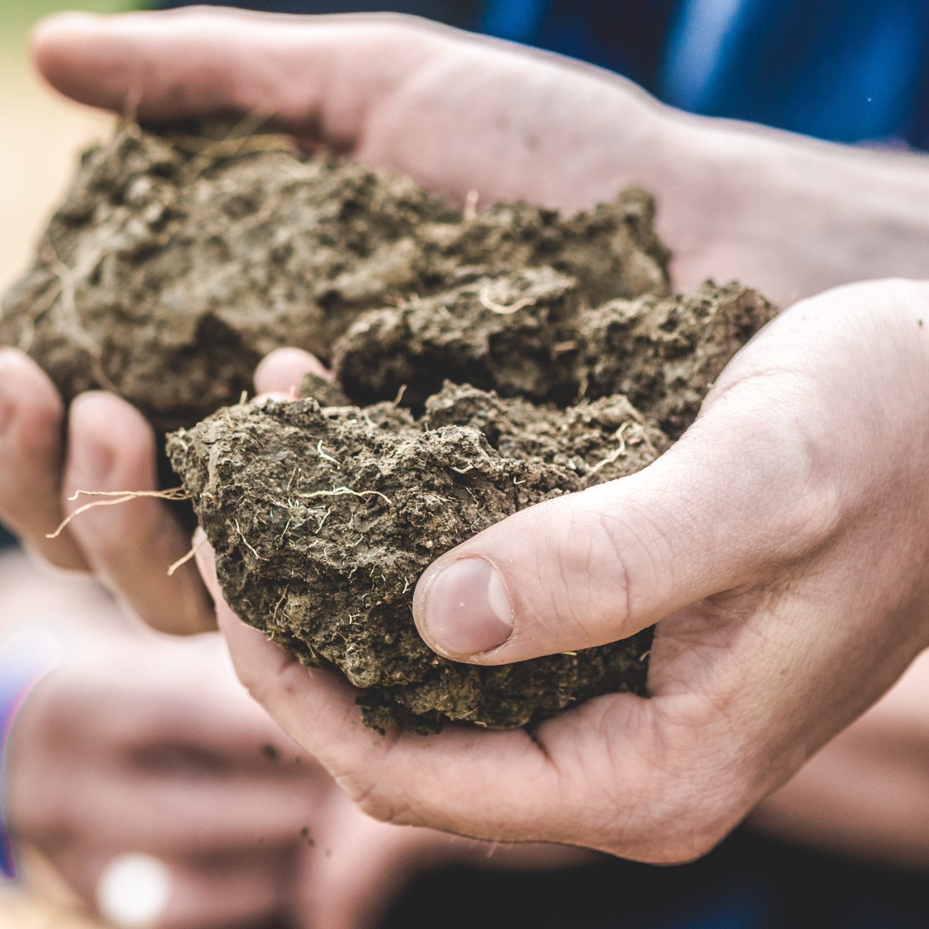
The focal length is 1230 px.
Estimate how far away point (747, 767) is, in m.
0.229
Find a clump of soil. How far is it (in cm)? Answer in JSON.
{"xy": [388, 524], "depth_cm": 20.0}
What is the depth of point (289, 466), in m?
0.208
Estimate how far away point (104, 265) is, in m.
0.297
